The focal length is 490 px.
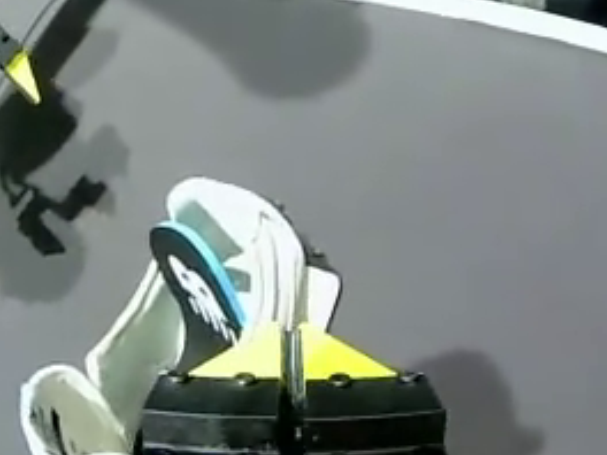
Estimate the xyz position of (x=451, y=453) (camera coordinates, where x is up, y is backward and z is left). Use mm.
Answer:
(-138, -260, -86)

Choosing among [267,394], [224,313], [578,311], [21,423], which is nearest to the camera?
[267,394]

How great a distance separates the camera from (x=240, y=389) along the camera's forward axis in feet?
0.293

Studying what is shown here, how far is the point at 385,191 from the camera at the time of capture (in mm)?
351

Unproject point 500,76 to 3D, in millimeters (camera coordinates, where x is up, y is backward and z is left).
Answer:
(123, -373, -167)

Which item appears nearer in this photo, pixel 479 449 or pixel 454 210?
pixel 479 449

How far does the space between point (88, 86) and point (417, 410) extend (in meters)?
0.531

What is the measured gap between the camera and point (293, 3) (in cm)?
48.3

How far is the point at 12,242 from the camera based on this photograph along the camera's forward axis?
420 mm

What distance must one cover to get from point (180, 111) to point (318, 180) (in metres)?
0.164

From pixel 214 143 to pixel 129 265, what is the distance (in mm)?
128

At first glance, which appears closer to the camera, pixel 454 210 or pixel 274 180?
pixel 454 210

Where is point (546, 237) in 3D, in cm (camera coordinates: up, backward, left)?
(-1.2, -30.3, -16.4)

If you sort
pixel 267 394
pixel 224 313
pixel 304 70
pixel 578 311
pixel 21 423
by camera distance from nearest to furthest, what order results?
pixel 267 394 < pixel 224 313 < pixel 578 311 < pixel 21 423 < pixel 304 70

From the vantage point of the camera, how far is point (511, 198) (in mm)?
323

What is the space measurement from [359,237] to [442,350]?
99 mm

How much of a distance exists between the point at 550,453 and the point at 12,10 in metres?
0.941

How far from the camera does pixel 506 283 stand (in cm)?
29.7

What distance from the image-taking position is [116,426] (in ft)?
0.679

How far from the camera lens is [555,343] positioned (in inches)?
10.69

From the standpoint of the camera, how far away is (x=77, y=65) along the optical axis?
530mm

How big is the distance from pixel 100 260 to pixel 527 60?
404 millimetres

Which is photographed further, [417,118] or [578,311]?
[417,118]
